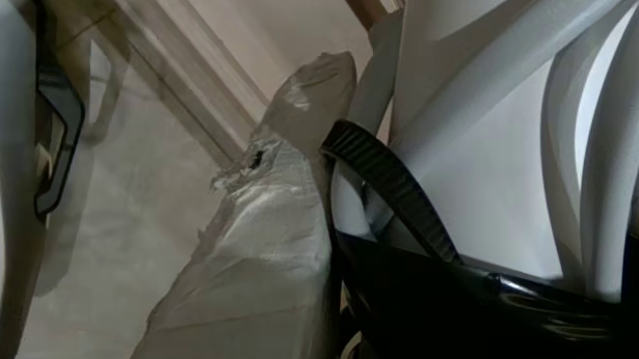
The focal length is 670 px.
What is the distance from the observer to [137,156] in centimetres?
105.2

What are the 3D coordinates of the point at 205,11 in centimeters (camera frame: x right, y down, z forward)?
(-12.4, -18.6, 76.0)

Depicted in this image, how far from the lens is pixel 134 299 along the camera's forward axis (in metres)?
1.141

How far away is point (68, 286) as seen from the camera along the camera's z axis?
3.627 feet

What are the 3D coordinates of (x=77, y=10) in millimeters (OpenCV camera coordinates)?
(-326, -233, 969)

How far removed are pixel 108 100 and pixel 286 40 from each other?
343 millimetres

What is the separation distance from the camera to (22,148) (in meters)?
0.807

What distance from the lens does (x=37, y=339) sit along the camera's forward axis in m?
1.134

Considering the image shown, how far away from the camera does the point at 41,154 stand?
0.854 meters

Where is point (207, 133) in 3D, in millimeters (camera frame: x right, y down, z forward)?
(-165, -72, 1059)

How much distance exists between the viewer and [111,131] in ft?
3.381

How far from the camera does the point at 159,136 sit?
3.436 ft

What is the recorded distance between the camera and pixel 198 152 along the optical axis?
3.510 feet
